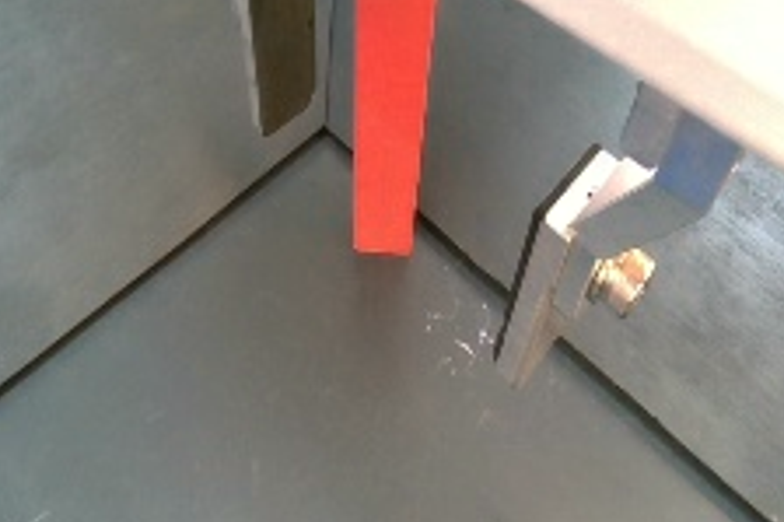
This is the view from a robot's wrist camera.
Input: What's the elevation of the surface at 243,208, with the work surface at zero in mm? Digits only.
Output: 0
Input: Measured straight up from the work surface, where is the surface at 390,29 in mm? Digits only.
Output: 126
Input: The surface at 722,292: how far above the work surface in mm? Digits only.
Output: 55
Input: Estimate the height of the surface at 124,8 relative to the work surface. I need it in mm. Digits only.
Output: 93
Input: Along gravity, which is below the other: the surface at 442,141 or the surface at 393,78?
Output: surface at 442,141
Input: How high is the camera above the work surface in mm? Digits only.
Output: 280
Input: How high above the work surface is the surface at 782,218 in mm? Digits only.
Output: 82
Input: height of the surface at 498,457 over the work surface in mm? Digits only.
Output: 0
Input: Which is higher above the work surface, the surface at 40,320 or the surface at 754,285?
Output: surface at 754,285
